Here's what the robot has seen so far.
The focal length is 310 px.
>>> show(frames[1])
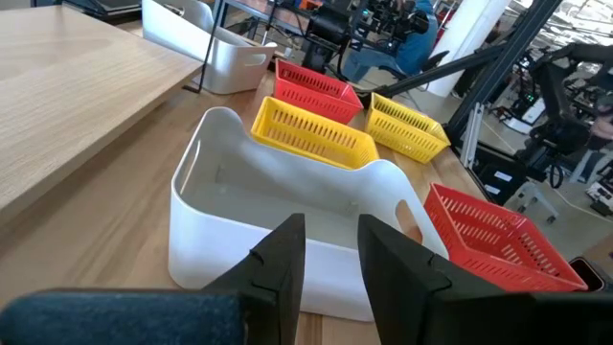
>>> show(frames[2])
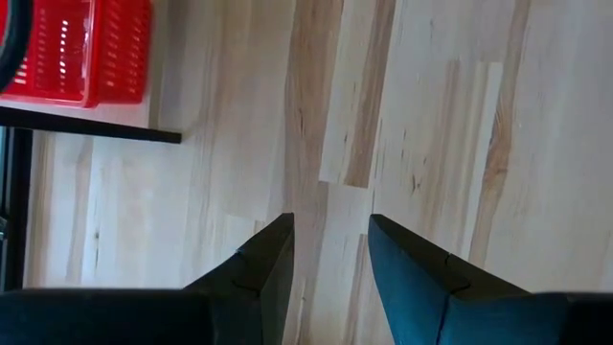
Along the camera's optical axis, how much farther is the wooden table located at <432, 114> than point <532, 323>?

0.210m

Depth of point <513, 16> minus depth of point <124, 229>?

-0.108m

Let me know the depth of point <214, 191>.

0.307m

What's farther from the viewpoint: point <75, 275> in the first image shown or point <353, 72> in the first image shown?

point <353, 72> in the first image shown

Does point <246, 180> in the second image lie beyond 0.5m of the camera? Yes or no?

no

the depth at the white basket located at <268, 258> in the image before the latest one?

0.071m

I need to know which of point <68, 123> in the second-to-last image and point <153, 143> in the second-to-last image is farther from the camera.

point <153, 143> in the second-to-last image

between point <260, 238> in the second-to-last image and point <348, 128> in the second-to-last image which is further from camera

point <348, 128> in the second-to-last image

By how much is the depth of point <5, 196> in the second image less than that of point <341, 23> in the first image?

0.237m

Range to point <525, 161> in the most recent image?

0.233m

